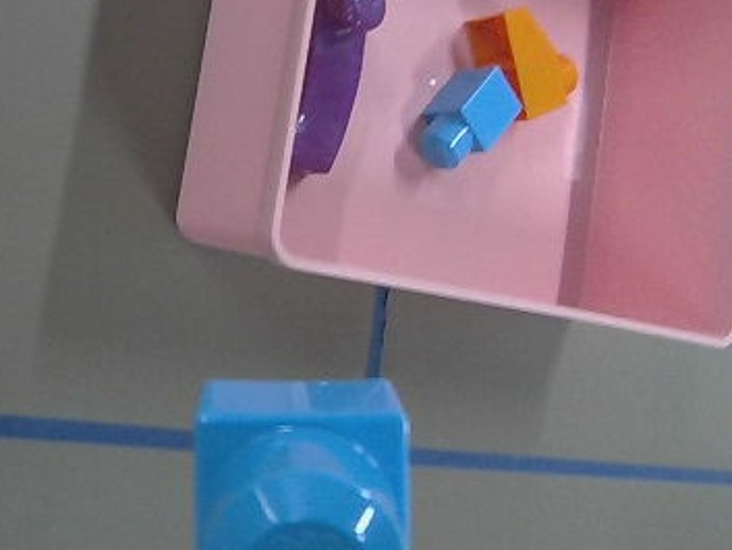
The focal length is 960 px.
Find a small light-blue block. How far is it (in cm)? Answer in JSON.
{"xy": [301, 459], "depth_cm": 15.4}
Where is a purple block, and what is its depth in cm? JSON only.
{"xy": [351, 3], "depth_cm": 45.6}
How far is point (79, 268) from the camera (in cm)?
44.5
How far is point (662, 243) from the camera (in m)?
0.589
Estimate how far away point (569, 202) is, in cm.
62.1
